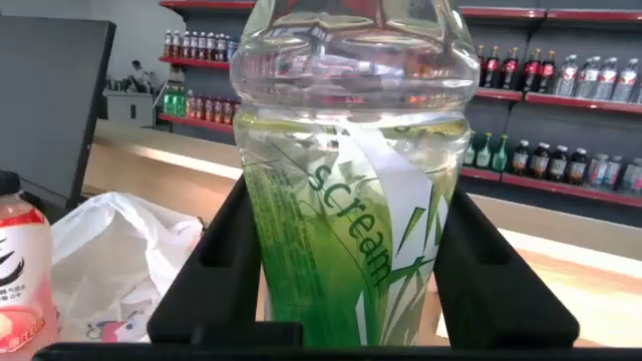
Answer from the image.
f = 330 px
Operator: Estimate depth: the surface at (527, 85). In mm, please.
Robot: 1768 millimetres.
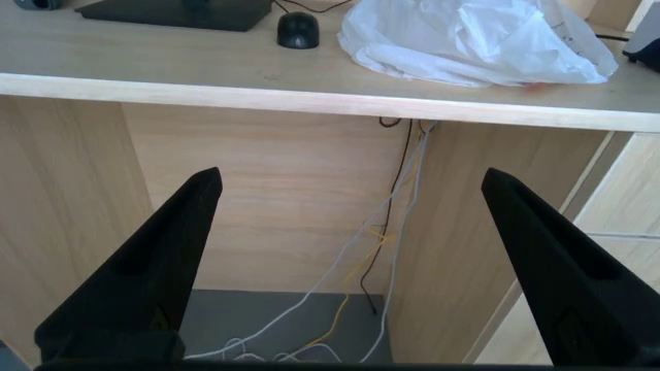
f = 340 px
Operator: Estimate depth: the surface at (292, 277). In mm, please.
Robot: 1254 millimetres.
